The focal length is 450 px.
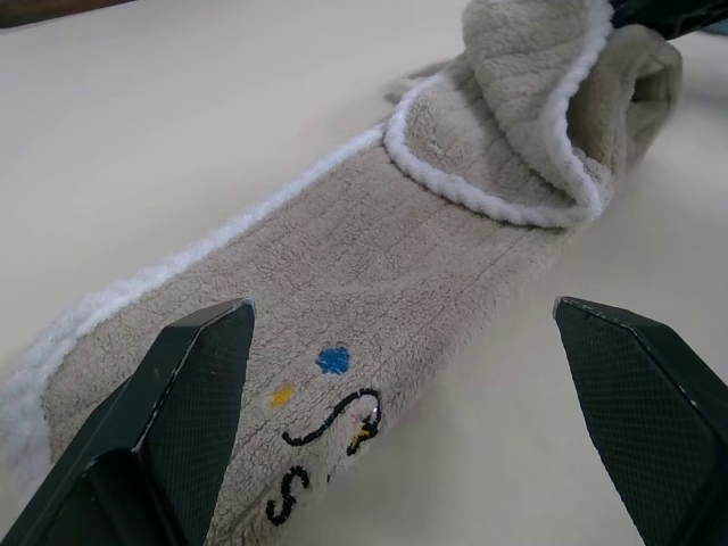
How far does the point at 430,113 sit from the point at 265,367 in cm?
15.8

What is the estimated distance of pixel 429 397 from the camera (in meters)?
0.148

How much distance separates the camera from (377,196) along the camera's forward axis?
0.678 feet

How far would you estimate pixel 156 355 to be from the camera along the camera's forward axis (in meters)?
0.069

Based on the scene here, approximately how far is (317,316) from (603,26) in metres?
0.171

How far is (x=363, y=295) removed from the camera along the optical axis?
168 mm

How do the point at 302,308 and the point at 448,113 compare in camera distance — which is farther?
the point at 448,113

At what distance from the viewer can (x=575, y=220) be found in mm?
188

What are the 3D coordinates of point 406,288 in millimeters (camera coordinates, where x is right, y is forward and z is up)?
(16, 172, -5)

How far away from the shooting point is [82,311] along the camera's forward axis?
0.532 feet

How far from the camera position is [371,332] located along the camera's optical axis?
0.157 meters

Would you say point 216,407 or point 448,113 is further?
point 448,113

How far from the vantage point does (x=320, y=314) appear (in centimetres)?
16.2

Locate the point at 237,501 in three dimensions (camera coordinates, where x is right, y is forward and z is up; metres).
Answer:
(-0.033, 0.117, -0.060)

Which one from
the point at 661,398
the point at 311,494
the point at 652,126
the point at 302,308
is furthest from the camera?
the point at 652,126

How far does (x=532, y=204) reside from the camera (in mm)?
198

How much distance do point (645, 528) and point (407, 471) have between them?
0.073 m

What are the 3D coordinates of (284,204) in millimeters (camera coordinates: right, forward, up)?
(-36, 203, 32)

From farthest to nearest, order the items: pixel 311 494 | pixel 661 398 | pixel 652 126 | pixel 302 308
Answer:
pixel 652 126, pixel 302 308, pixel 311 494, pixel 661 398

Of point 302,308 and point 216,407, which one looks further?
point 302,308

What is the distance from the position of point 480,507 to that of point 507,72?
0.610ft

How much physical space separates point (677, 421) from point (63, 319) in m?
0.180

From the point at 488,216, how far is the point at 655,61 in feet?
0.317
